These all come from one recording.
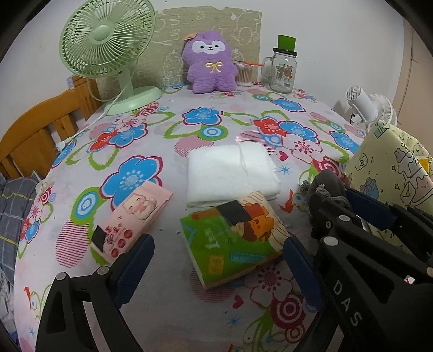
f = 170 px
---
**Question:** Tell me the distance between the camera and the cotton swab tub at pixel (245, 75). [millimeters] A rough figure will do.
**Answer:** 442

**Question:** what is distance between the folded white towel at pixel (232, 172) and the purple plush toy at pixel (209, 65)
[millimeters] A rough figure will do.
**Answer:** 350

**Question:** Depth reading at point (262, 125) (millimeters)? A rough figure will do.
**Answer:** 271

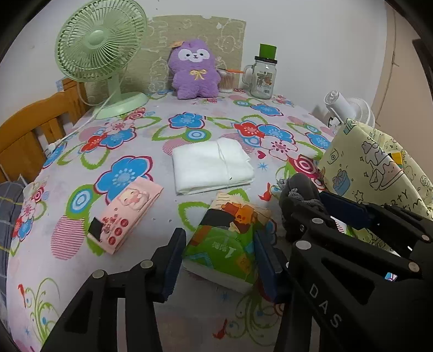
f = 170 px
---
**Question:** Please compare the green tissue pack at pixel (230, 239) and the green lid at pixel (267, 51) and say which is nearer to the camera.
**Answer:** green tissue pack

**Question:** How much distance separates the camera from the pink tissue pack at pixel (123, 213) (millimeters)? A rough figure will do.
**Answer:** 144

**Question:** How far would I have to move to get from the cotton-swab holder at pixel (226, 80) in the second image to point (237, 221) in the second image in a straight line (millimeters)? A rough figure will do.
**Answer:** 488

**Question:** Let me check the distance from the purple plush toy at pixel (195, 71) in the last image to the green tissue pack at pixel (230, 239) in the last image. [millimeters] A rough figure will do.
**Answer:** 439

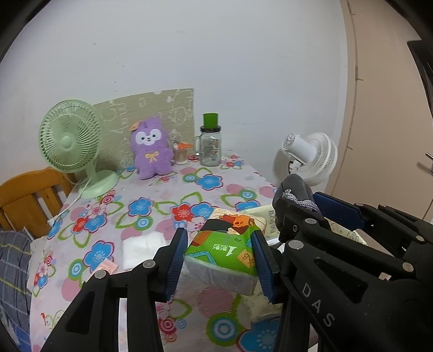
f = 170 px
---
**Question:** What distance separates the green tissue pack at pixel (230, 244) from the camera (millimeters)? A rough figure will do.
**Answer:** 109

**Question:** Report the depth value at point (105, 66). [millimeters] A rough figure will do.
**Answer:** 421

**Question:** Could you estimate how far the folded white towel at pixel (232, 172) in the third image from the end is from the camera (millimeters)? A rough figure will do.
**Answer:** 158

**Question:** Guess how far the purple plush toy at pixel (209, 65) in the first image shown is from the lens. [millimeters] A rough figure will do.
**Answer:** 366

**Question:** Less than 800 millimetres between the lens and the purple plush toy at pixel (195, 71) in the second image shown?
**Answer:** yes

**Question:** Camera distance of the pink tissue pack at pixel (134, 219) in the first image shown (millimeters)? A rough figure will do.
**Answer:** 136

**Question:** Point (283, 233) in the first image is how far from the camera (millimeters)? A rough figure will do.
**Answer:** 109

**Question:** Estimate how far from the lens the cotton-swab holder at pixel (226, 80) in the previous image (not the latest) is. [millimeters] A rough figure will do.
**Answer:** 477

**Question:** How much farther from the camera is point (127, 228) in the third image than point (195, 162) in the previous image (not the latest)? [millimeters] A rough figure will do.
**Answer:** 157

